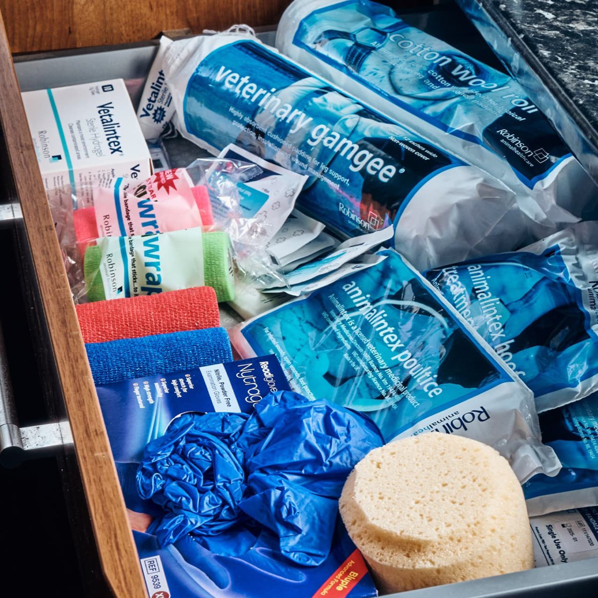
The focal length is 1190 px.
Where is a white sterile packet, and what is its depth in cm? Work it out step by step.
Position in the image: (335, 259)
Edges: (272, 291), (392, 229)
Size in pixels = sqrt((392 - 272)^2 + (291 - 229)^2) = 135 px
Actual size ≈ 10.7 cm
Depth = focal length * actual size / size in pixels = 1190 * 10.7 / 135 = 94.3 cm
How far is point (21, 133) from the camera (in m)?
0.807
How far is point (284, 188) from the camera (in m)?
1.015
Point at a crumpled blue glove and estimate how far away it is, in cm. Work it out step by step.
Position in the image: (257, 474)
Edges: (140, 492), (382, 442)
Size in pixels = sqrt((382 - 140)^2 + (492 - 442)^2) = 247 px
Actual size ≈ 16.0 cm
Depth = focal length * actual size / size in pixels = 1190 * 16.0 / 247 = 77.1 cm
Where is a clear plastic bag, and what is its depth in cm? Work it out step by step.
Position in the image: (154, 216)
Edges: (61, 242), (258, 223)
Size in pixels = sqrt((258 - 61)^2 + (242 - 223)^2) = 198 px
Actual size ≈ 16.0 cm
Depth = focal length * actual size / size in pixels = 1190 * 16.0 / 198 = 96.2 cm
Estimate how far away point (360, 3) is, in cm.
114.2
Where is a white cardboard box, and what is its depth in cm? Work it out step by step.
Position in the image: (84, 138)
Edges: (37, 90), (140, 180)
Size in pixels = sqrt((140 - 37)^2 + (180 - 90)^2) = 137 px
Actual size ≈ 12.0 cm
Depth = focal length * actual size / size in pixels = 1190 * 12.0 / 137 = 104.2 cm
